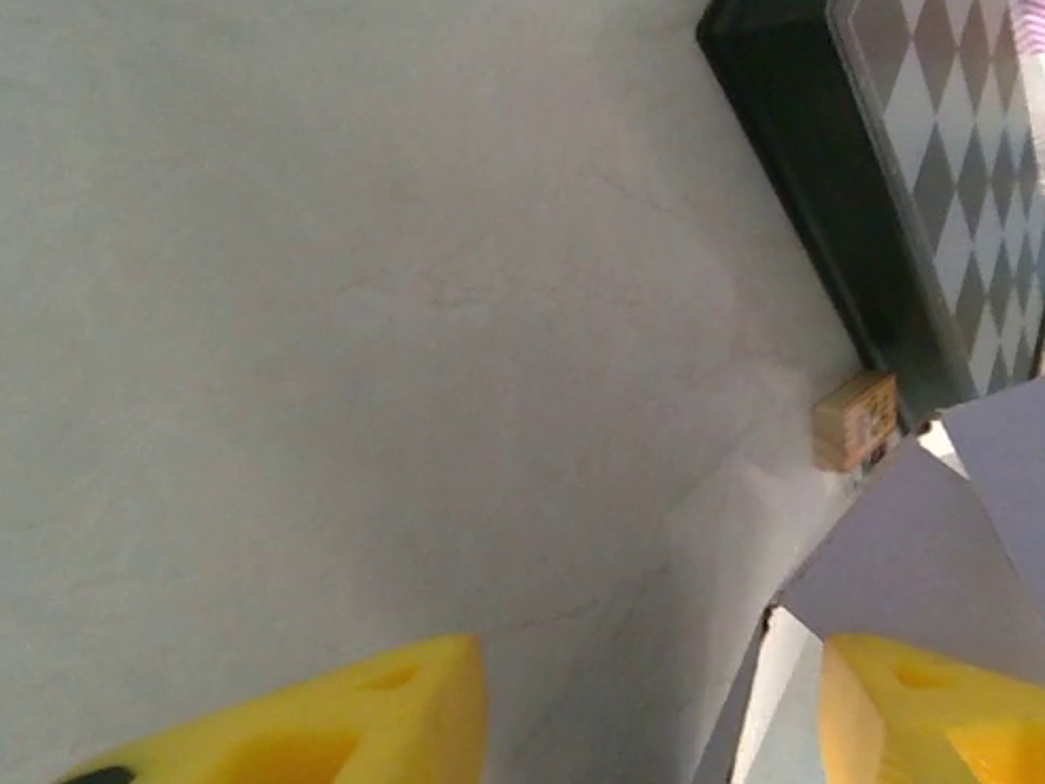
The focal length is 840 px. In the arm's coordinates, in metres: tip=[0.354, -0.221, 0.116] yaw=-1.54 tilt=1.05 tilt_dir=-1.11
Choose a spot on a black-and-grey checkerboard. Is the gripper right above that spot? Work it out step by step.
Black-and-grey checkerboard: pixel (920, 15)
Spot straight below the gripper: (188, 545)
Error right in the image ~ 0.244 m
Error up in the image ~ 0.143 m
Image right, in the arm's axes = (cos(yaw), sin(yaw)) = (cos(-1.54), sin(-1.54)) = (0.031, -1.000)
Image up, in the arm's axes = (-sin(yaw), cos(yaw)) = (1.000, 0.031)
Move = error right * image right + error up * image up = 0.244 * (0.031, -1.000) + 0.143 * (1.000, 0.031) = (0.151, -0.240) m
Goal = tip + move = (0.354, -0.221) + (0.151, -0.240) = (0.505, -0.461) m
Distance to move = sqrt(0.151**2 + (-0.240)**2) = 0.284 m
Lined up (within 0.02 m)? 0.284 >= 0.02, so no
